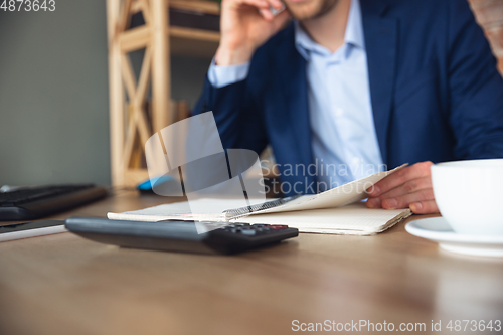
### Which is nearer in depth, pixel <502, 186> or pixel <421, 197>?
pixel <502, 186>

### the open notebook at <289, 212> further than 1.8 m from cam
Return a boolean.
false

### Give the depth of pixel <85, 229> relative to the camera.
around 0.550 m

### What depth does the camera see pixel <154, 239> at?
around 0.541 m

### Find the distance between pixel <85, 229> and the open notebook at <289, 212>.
around 0.237 m

